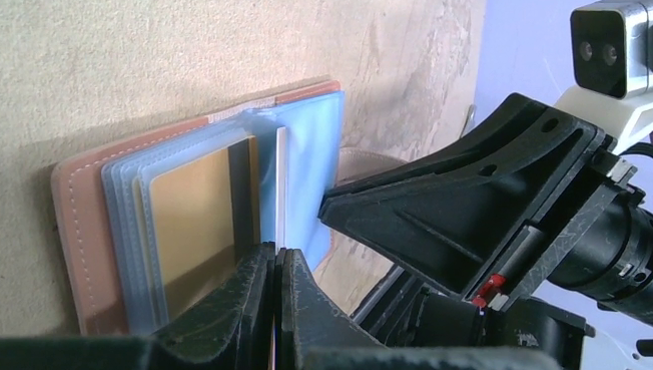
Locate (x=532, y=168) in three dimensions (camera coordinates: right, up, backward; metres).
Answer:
(0.094, 0.007, -0.204)

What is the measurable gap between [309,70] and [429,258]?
0.11 metres

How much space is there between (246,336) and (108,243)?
61mm

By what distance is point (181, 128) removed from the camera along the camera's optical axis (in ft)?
0.45

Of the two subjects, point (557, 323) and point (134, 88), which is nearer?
point (134, 88)

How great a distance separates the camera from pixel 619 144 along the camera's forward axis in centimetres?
20.5

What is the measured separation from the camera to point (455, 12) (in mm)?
449

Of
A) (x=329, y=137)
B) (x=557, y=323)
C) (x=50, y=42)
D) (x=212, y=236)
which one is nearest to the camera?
(x=50, y=42)

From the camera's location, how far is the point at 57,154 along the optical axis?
0.350 feet

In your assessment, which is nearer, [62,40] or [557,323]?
[62,40]

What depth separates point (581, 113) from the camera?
227 mm

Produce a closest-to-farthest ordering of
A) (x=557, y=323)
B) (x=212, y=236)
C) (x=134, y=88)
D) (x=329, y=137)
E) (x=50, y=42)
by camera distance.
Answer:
(x=50, y=42) < (x=134, y=88) < (x=212, y=236) < (x=329, y=137) < (x=557, y=323)

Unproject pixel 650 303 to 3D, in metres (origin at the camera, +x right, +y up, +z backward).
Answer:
(0.167, -0.061, -0.230)

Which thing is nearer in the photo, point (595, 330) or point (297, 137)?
point (297, 137)

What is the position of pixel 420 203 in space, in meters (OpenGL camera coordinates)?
(0.045, -0.009, -0.214)

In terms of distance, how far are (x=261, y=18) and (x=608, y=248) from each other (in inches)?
7.72

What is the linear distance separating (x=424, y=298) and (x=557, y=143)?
28.9 centimetres

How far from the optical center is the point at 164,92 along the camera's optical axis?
134mm

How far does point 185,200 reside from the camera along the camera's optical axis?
0.13 meters

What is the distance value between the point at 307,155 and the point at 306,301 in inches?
4.46

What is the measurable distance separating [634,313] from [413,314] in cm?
22.1

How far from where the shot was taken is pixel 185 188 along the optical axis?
5.09 inches

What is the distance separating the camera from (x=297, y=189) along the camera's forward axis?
0.20m
